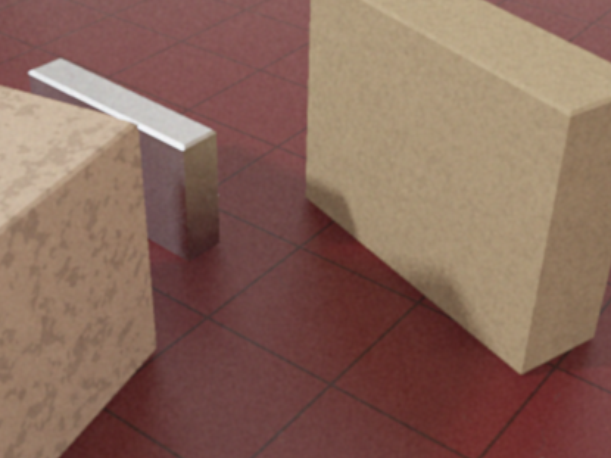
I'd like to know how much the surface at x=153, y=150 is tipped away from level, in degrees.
about 90 deg
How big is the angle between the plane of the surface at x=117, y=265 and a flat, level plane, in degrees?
about 90 deg
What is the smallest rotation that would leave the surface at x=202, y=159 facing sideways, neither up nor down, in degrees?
about 0 deg
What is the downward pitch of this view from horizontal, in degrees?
about 35 deg
